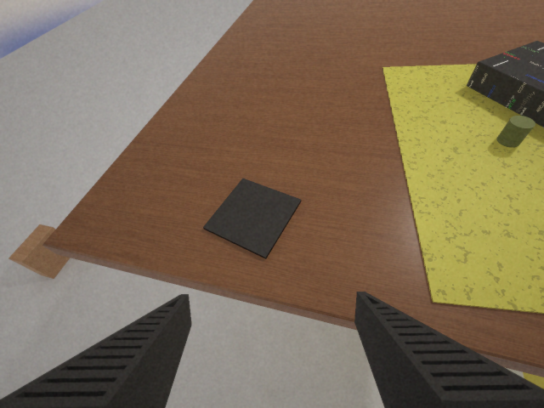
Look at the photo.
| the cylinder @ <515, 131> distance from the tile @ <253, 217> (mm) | 328 |
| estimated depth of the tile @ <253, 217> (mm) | 308 |
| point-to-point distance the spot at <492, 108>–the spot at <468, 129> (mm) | 66 |
